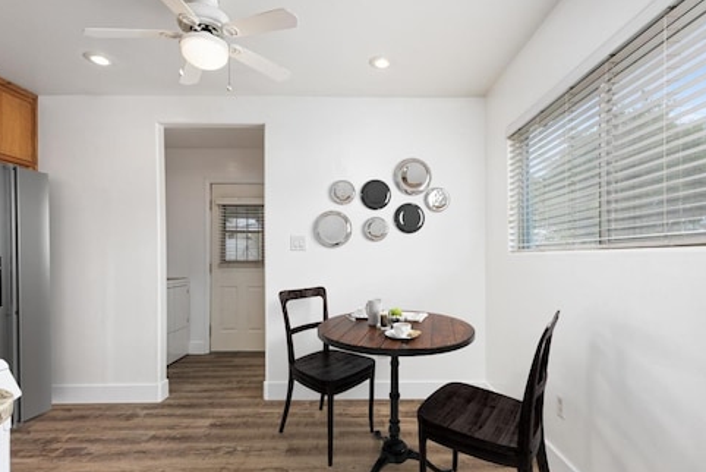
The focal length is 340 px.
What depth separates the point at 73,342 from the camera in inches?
111

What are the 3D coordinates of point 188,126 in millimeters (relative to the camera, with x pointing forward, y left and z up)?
(3007, 1383, 903)

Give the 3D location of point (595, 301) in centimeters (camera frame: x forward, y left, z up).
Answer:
(146, -109, -30)

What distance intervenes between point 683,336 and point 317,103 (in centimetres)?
269

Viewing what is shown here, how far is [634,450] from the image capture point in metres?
1.19

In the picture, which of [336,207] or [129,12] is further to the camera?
[336,207]

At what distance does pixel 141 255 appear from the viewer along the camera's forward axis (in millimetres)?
2874

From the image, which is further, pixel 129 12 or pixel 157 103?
pixel 157 103

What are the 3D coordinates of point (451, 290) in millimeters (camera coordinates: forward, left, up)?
(2770, -832, -471)

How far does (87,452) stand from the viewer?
2.04 metres

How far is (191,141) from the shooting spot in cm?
394

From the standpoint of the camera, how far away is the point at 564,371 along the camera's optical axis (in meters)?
1.63

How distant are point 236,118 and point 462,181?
6.32 ft

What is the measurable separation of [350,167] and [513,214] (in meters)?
1.31

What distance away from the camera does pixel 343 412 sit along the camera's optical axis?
2476mm

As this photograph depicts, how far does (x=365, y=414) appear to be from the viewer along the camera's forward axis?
246cm

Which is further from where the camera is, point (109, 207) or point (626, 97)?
point (109, 207)

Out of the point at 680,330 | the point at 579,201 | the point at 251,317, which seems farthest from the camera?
the point at 251,317

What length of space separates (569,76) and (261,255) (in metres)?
3.57

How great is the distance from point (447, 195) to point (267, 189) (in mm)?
1481

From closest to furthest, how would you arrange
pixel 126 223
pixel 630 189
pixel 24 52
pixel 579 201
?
pixel 630 189
pixel 579 201
pixel 24 52
pixel 126 223

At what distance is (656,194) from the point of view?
1247 mm

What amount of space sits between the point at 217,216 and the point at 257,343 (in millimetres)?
1656
